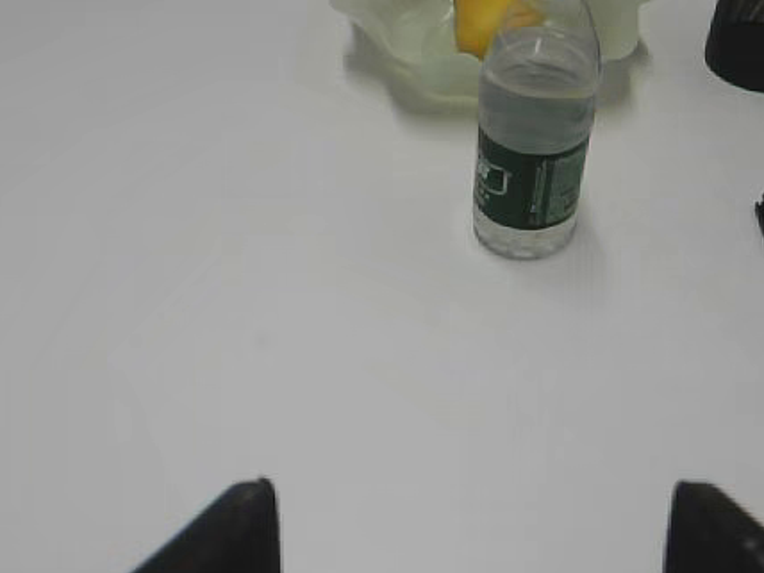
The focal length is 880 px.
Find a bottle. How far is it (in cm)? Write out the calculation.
Location: (543, 59)
Endpoints: (480, 81), (595, 97)
Apparent size = √((595 - 480)² + (97 - 81)²) = 116 px
Real size ≈ 5.5 cm
Depth = focal length × real size / apparent size = 880 × 5.5 / 116 = 41.7 cm
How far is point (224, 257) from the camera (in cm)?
48.7
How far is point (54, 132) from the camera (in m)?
0.554
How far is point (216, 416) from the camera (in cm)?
41.9
